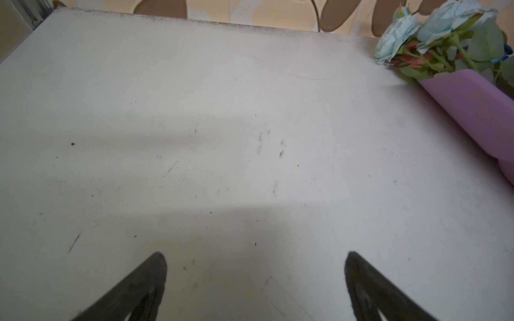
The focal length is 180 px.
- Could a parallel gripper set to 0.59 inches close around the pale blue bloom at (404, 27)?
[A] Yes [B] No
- B
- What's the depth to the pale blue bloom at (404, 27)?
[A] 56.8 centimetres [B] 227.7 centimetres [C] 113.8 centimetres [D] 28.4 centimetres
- D
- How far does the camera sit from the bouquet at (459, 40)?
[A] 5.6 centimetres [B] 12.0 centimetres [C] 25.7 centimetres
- C
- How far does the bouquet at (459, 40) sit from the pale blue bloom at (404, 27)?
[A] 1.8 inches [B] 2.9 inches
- B
